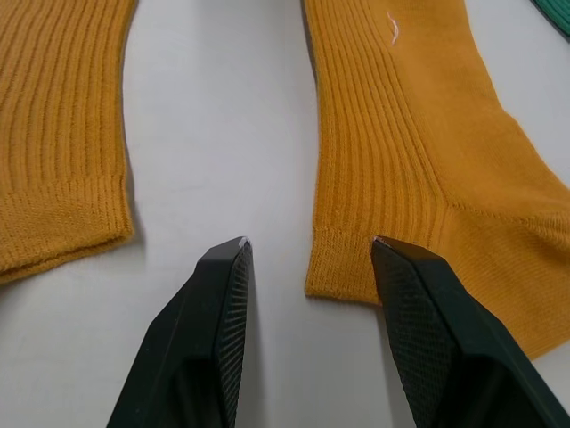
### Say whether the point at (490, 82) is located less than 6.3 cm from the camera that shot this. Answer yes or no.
no

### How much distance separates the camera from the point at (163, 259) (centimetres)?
10.2 cm

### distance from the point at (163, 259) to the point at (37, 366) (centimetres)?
4.0 cm

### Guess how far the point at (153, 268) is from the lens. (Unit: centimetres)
10.0 cm

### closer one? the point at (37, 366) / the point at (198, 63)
the point at (37, 366)

